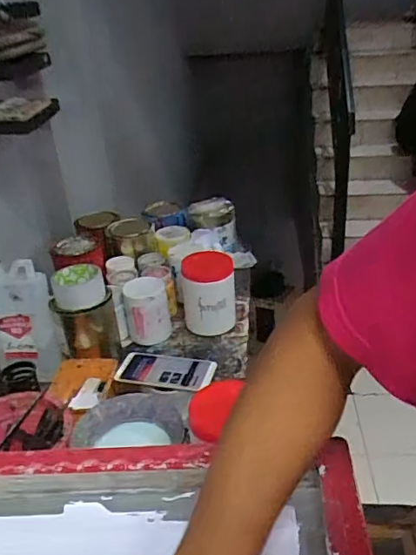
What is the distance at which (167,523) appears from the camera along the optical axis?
434 millimetres

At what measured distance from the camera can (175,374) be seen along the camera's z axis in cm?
81.3

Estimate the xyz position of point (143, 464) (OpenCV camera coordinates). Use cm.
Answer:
(-5.9, 17.0, 45.7)

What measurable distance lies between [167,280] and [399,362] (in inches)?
29.90

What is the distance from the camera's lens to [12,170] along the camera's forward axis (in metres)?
1.093

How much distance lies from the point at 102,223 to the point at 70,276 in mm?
328

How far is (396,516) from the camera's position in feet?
1.543

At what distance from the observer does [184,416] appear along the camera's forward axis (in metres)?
0.801

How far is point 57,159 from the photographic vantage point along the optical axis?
3.740 feet

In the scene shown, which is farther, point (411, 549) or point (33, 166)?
point (33, 166)

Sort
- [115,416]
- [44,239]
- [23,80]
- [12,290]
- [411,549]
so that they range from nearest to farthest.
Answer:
1. [411,549]
2. [115,416]
3. [12,290]
4. [23,80]
5. [44,239]

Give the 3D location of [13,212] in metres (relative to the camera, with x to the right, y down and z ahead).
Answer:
(-0.466, -0.156, 1.233)

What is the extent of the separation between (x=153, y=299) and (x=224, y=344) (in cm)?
16.6

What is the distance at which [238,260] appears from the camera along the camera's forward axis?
1.270m

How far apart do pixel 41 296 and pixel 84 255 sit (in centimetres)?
22.1

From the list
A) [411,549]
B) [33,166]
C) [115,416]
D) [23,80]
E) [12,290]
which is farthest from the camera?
[33,166]

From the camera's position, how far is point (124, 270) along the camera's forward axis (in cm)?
109.9

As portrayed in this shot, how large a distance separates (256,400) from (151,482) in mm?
162

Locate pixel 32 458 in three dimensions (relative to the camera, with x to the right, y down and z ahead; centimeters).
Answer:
(-16.6, 17.1, 47.8)

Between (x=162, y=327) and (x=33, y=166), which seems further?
(x=33, y=166)

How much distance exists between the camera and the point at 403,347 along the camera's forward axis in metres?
0.316

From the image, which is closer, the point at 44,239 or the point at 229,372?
the point at 229,372

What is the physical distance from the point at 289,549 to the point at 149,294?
627 mm
